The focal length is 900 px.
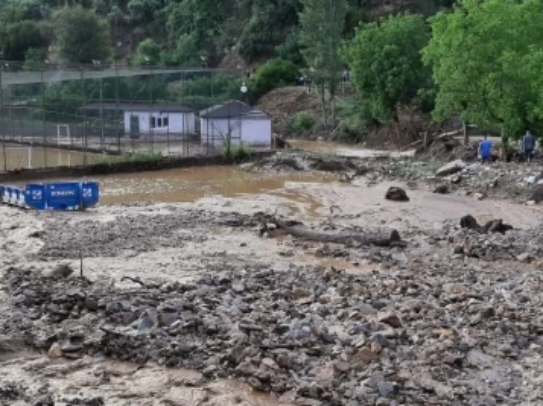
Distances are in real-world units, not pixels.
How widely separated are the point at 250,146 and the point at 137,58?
36.2m

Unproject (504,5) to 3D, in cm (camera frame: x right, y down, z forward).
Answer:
(959, -814, 3703)

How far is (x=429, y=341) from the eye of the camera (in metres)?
12.3

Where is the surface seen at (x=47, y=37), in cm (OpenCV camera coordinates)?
(-1921, -1426, 7780)

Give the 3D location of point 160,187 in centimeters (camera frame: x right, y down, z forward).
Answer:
(-425, -58, 3459)

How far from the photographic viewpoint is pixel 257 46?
251 ft

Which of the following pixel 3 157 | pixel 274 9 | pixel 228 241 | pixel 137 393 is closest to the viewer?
pixel 137 393

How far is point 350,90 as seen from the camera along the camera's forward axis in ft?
207

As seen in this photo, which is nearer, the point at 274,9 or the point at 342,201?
the point at 342,201

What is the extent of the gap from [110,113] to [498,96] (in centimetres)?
2005

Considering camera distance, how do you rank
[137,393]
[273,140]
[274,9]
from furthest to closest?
[274,9] > [273,140] > [137,393]

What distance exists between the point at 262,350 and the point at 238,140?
34.2 meters

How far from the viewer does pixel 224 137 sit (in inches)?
1782

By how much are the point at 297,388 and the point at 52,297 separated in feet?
19.4

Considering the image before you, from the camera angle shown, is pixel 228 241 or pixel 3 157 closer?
pixel 228 241

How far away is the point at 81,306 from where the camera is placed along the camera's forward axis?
47.0ft

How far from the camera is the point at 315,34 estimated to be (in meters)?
54.9

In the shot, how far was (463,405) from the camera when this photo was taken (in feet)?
33.3

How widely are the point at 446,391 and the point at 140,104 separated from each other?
127 feet

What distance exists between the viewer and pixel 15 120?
135 ft

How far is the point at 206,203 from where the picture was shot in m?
30.0

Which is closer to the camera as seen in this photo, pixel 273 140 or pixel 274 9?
pixel 273 140

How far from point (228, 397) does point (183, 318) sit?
298 centimetres
